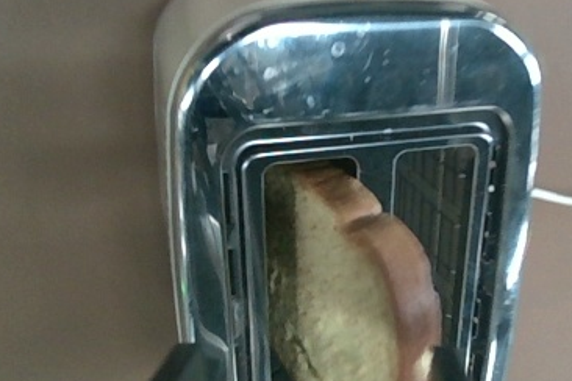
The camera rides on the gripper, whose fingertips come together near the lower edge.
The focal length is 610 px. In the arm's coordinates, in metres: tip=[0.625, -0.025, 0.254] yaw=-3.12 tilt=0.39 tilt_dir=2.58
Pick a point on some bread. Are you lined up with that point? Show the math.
Bread: pixel (352, 300)
Going straight down, the gripper lands at: (263, 248)
Gap right in the picture: about 0.023 m
Gap up in the picture: about -0.007 m
Picture right, in the arm's axes = (cos(yaw), sin(yaw)) = (cos(-3.12), sin(-3.12)) = (-1.000, -0.022)
Picture up, in the arm's axes = (-sin(yaw), cos(yaw)) = (0.022, -1.000)
Move = gap right * picture right + gap up * picture up = 0.023 * (-1.000, -0.022) + (-0.007) * (0.022, -1.000) = (-0.023, 0.006) m
New position = tip + move = (0.625, -0.025) + (-0.023, 0.006) = (0.602, -0.019) m
Length of the move = sqrt((-0.023)^2 + 0.006^2) = 0.024 m
Lined up (within 0.02 m)? 0.024 >= 0.02, so no
